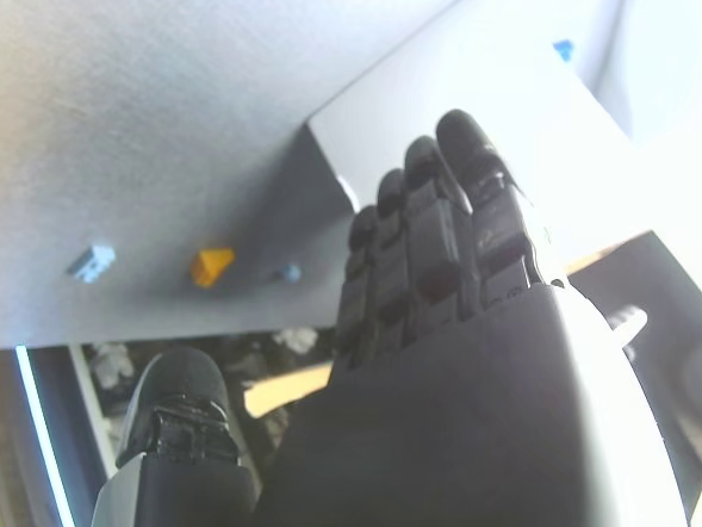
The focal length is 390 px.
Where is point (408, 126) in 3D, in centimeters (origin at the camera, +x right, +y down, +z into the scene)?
(3.5, -8.3, 24.3)

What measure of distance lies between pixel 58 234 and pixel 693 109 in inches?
19.85

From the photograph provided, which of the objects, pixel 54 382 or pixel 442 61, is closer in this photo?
pixel 442 61

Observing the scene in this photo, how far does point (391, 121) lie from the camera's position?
24.8cm

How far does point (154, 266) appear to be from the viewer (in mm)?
355

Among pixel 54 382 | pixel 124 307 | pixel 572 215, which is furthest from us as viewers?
pixel 54 382

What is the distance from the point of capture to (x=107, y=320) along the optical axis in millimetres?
403

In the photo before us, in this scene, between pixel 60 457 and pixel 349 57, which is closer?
pixel 349 57

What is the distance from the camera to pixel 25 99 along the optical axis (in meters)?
0.184

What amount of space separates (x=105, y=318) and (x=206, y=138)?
0.825 ft

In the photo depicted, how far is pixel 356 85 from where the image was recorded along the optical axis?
263 millimetres

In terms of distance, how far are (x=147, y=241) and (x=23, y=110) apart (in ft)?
0.471

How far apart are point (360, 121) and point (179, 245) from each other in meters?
0.191

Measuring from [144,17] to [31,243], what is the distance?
0.175m

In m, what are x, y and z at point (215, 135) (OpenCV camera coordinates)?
(-0.085, -0.080, 0.254)

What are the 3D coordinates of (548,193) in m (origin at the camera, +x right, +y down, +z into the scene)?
(0.104, -0.037, 0.203)

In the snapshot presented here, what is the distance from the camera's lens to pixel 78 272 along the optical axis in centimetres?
30.2

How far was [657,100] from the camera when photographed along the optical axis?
35.6 cm

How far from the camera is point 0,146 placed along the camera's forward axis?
7.79 inches

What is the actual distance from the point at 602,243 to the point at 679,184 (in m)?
0.312

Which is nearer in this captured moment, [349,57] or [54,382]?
[349,57]

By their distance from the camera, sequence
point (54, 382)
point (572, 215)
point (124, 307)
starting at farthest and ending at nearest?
1. point (54, 382)
2. point (124, 307)
3. point (572, 215)

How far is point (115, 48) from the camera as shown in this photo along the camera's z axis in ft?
0.599
